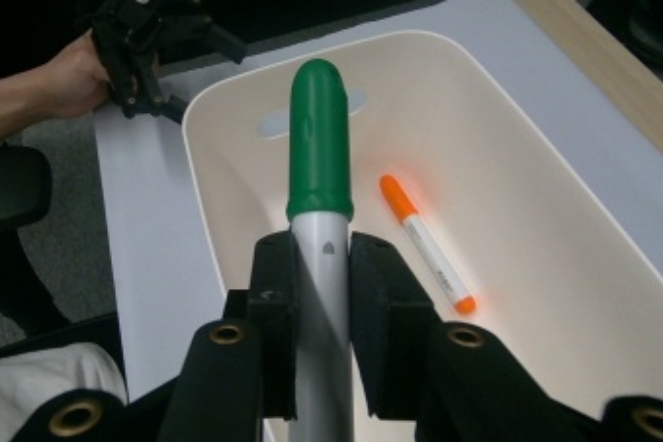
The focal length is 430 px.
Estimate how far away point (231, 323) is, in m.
0.07
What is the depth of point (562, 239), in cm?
23.4
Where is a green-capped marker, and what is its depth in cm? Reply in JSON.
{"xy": [317, 180], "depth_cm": 11.0}
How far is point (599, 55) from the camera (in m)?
0.46
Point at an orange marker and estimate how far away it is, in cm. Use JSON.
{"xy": [399, 200], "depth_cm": 35.9}
